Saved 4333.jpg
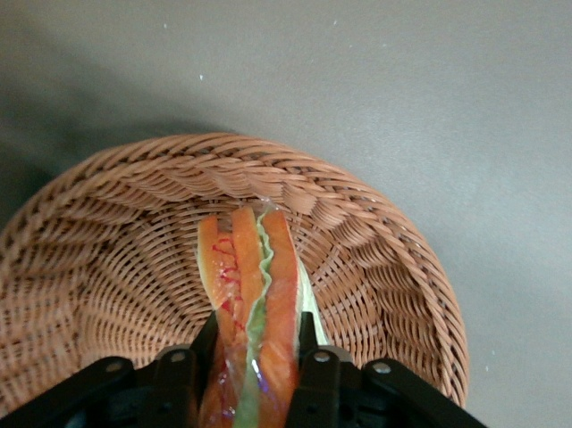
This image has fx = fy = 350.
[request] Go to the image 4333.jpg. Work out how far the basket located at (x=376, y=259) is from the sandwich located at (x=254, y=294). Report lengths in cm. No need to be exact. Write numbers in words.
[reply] Nine centimetres
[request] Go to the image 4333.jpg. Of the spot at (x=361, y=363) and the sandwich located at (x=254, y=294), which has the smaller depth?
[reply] The sandwich located at (x=254, y=294)
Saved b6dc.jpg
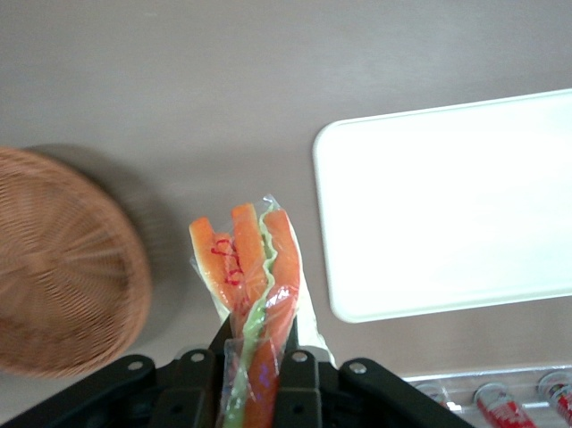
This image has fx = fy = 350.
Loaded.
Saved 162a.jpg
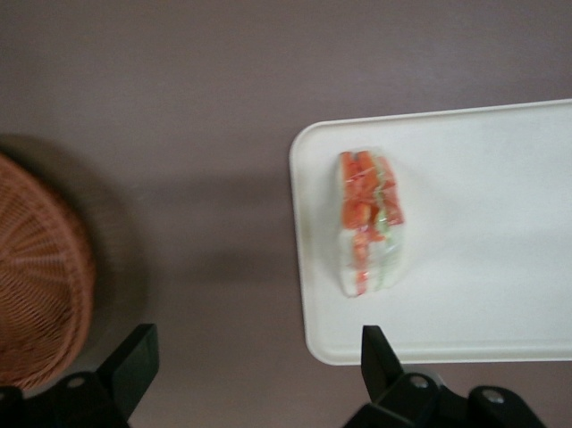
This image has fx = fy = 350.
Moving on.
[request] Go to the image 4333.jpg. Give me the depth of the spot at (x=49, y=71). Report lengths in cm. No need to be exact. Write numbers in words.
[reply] Twenty-two centimetres
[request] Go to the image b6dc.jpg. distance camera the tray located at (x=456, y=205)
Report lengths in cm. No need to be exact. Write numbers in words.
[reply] Forty-three centimetres
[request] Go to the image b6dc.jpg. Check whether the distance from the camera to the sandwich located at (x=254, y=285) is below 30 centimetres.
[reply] Yes
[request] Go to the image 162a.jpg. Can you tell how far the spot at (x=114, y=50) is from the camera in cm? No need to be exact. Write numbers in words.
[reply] Thirty-four centimetres
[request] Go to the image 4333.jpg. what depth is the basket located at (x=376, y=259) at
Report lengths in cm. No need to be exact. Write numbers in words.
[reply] Twenty-one centimetres
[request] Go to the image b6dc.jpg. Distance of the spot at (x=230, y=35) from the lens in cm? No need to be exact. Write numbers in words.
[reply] Thirty-seven centimetres
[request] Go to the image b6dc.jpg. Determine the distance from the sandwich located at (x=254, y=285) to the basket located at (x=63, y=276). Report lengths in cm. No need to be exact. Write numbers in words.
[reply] Forty-one centimetres
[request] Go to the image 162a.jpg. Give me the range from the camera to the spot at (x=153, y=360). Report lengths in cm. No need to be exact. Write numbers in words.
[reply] Fourteen centimetres
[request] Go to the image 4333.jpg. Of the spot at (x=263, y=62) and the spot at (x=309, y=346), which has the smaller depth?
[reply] The spot at (x=309, y=346)
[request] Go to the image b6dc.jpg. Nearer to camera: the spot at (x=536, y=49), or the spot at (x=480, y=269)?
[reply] The spot at (x=536, y=49)
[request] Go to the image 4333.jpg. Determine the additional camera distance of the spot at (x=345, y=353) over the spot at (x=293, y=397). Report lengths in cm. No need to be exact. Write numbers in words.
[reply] Four centimetres
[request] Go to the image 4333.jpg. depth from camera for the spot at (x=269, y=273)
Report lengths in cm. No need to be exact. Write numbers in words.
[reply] Fifteen centimetres
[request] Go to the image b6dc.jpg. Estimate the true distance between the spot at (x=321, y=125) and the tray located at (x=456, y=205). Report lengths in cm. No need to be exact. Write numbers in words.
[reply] Twenty centimetres
